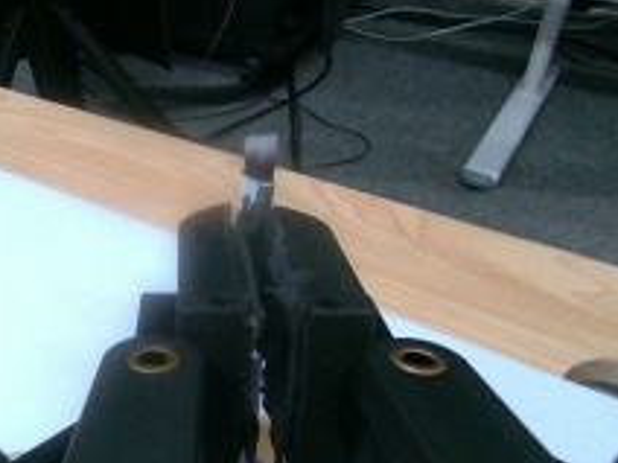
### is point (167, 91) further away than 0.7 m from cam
yes

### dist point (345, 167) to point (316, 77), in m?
About 0.36 m.

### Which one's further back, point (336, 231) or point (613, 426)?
The farther one is point (336, 231).

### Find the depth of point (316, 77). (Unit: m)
The depth is 1.62 m.

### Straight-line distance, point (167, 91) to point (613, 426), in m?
I'd say 1.34 m.

